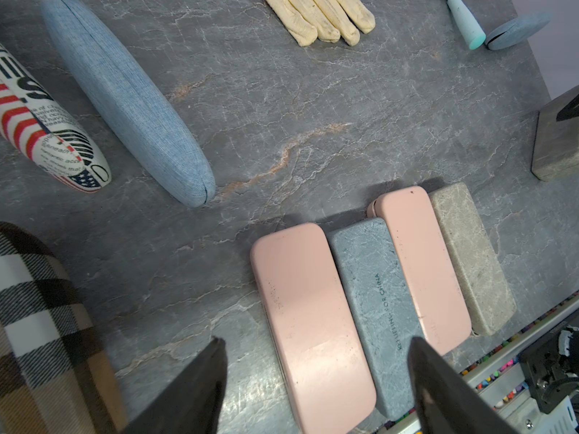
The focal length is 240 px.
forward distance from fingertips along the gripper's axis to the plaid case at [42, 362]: 16 millimeters
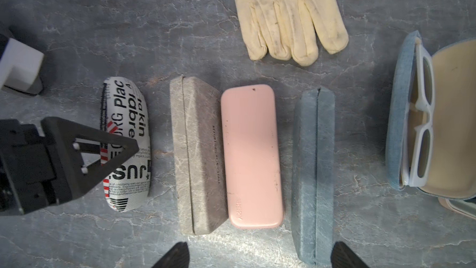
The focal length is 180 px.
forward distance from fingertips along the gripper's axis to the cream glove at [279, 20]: 230 millimeters
